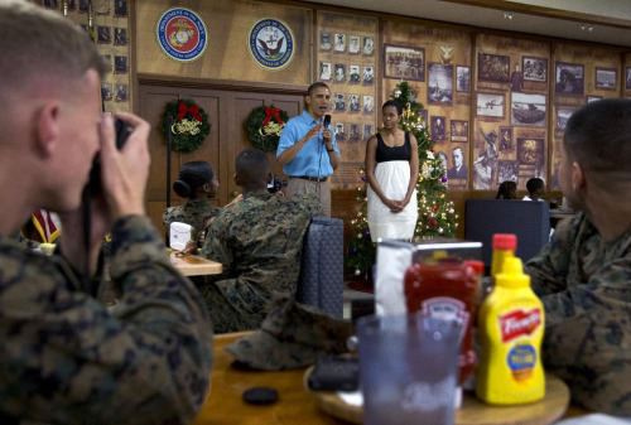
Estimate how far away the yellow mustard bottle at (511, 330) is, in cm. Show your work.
Edge pixels: (511, 257), (510, 405)
Physical size: about 19.1 cm
Size in the image = sqrt((511 - 510)^2 + (405 - 257)^2) = 148 px
Focal length: about 550 px
Distance from the camera = focal length * physical size / size in the image = 550 * 19.1 / 148 = 71.0 cm
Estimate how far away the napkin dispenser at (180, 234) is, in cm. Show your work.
Edge pixels: (180, 222), (180, 251)
Physical size: about 16.4 cm
Size in the image = 251 - 222 = 29 px
Distance from the camera = focal length * physical size / size in the image = 550 * 16.4 / 29 = 311.0 cm
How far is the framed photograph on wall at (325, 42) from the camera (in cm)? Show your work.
Edge pixels: (326, 32), (325, 51)
Physical size: about 25.7 cm
Size in the image = sqrt((326 - 325)^2 + (51 - 32)^2) = 19 px
Distance from the camera = focal length * physical size / size in the image = 550 * 25.7 / 19 = 743.9 cm
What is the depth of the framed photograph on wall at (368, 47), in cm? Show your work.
Edge pixels: (369, 36), (368, 55)
Physical size: about 25.7 cm
Size in the image = sqrt((369 - 368)^2 + (55 - 36)^2) = 19 px
Distance from the camera = focal length * physical size / size in the image = 550 * 25.7 / 19 = 743.9 cm
